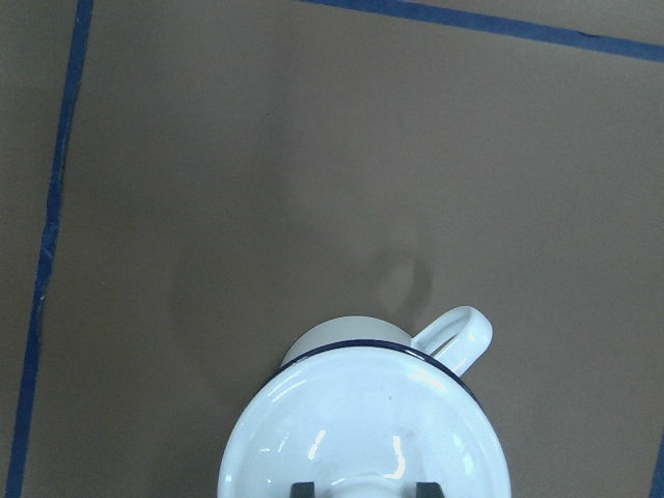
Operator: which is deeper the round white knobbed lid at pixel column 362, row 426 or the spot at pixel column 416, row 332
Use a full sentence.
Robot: Comparing the spot at pixel column 416, row 332 and the round white knobbed lid at pixel column 362, row 426, the more distant object is the spot at pixel column 416, row 332.
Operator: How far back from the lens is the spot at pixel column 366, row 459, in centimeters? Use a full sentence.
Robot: The camera sees the spot at pixel column 366, row 459 at a depth of 17.2 centimeters.
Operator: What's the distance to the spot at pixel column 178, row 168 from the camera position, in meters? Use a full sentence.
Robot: The distance between the lens and the spot at pixel column 178, row 168 is 0.292 meters.
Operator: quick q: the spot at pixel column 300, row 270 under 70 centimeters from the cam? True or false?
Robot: True
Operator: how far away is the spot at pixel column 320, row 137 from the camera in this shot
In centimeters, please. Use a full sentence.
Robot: From the viewpoint of this photo, the spot at pixel column 320, row 137 is 29.0 centimeters away.
